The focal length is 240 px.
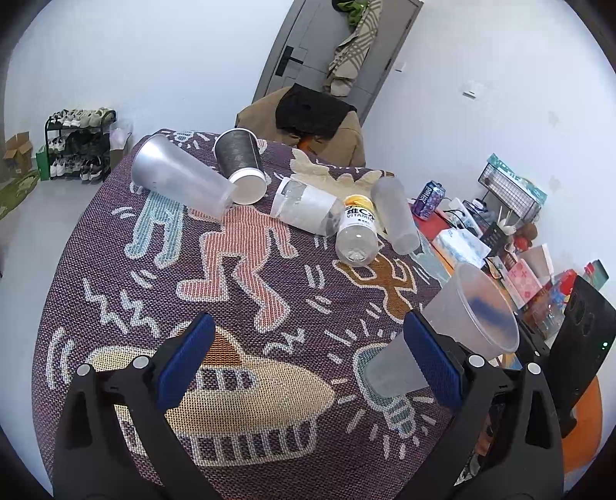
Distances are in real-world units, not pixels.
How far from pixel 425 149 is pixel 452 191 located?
0.33 metres

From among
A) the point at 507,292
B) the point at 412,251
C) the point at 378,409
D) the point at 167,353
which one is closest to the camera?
the point at 167,353

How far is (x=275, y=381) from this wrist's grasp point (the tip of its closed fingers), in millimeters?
109

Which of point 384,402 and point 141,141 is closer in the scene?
point 384,402

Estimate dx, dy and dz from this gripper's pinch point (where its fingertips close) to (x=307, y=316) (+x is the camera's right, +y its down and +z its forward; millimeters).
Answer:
(-1, 43, 127)

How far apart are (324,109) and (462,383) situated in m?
1.04

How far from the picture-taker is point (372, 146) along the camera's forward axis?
5.300 feet

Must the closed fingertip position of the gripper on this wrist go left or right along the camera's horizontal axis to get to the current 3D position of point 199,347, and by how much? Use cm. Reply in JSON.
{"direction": "left", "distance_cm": 4.7}

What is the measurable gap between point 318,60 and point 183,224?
1616 millimetres

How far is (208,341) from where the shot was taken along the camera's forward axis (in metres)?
0.10

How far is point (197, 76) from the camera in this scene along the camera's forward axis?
3.753 ft

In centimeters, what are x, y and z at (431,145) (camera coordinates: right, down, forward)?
(69.9, -57.7, 112.6)

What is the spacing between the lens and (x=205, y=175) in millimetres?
286

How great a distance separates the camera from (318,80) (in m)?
1.39

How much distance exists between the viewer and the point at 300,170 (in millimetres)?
523

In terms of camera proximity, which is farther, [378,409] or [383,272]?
[383,272]

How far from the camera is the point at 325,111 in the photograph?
2.905 ft

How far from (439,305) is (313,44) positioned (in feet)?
5.74

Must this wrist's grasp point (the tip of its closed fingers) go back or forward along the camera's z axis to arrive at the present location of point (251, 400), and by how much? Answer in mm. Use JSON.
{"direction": "forward", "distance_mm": 36}

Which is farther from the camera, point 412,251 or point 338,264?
point 412,251

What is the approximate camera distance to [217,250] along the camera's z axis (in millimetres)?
277

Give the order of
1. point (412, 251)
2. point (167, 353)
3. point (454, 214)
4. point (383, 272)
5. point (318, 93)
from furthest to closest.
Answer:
point (318, 93)
point (454, 214)
point (412, 251)
point (383, 272)
point (167, 353)

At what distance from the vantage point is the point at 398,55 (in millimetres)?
1281

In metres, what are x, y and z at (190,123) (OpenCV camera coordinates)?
(-0.836, -0.880, 1.372)

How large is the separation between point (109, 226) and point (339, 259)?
0.32m

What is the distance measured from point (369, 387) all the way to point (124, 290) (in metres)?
0.28

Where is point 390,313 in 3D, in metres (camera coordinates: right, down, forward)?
(0.116, 0.094, 0.309)
